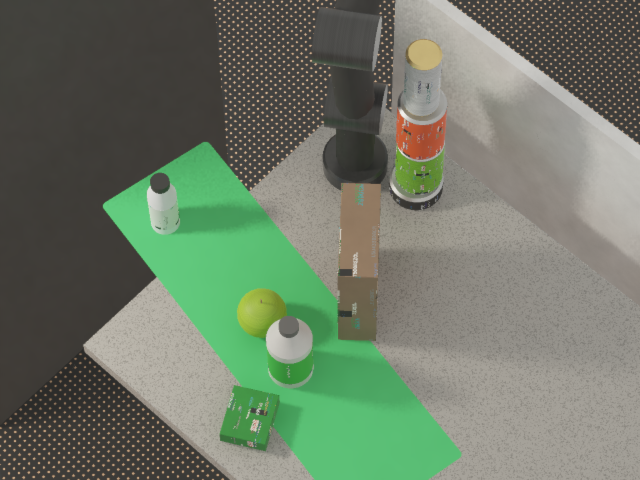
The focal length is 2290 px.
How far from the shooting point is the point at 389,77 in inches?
185.50

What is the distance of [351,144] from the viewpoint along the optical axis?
11.534 ft

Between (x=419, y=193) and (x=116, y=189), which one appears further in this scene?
(x=116, y=189)

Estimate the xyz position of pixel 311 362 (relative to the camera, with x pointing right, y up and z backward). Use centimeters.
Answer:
(-1.3, -18.3, -342.0)

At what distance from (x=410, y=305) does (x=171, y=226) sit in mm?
392

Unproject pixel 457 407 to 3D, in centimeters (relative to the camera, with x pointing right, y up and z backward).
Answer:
(20.6, -25.1, -343.3)

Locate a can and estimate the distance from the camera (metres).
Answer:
(422, 77), 3.279 metres

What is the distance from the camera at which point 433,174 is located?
138.55 inches

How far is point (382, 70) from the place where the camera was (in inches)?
185.82

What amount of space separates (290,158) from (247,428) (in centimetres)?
48.3

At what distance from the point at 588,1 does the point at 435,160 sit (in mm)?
1420

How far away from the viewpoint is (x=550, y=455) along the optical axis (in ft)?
11.137

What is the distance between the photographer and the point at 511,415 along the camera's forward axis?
342.6 centimetres

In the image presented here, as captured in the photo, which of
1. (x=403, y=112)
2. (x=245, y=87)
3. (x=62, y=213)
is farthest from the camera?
(x=245, y=87)

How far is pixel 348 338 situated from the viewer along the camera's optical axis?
11.423 ft

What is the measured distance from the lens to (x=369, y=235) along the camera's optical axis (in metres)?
3.334

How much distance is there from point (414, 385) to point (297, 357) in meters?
0.203

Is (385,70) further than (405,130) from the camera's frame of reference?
Yes
